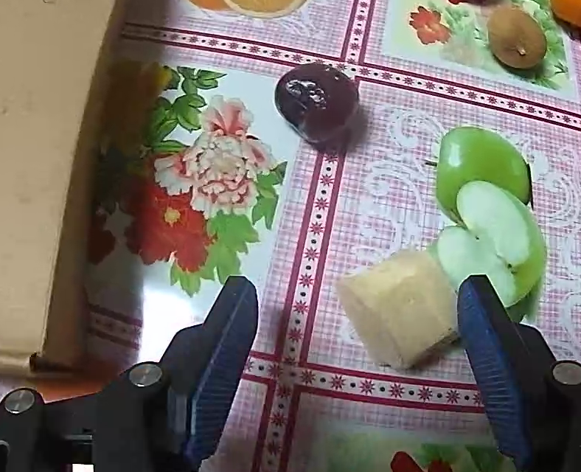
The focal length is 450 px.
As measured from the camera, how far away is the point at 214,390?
0.293 ft

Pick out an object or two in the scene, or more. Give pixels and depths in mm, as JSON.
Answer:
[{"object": "sliced green apple", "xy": [489, 216], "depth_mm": 159}, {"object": "pale cut chunk", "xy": [397, 312], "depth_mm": 134}]

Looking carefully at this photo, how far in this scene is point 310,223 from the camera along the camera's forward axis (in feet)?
0.520

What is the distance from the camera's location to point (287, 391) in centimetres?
13.9

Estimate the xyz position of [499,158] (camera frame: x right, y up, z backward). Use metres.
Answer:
(0.083, 0.029, -0.166)

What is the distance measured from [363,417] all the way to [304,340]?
3.1 centimetres

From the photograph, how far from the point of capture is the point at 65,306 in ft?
0.396

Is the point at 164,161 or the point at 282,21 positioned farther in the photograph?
the point at 282,21

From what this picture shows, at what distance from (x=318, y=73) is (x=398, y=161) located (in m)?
0.045

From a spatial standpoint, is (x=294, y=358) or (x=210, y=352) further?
(x=294, y=358)

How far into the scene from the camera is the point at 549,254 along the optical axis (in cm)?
15.3

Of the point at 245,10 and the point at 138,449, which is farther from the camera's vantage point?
the point at 245,10

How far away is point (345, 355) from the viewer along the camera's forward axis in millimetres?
143

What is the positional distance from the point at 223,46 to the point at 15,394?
158 mm

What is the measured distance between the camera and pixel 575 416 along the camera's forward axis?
2.48 inches

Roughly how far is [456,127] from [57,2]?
0.201 metres

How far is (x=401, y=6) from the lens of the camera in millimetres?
193

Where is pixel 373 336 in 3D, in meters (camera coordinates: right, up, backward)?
(0.025, -0.032, -0.139)
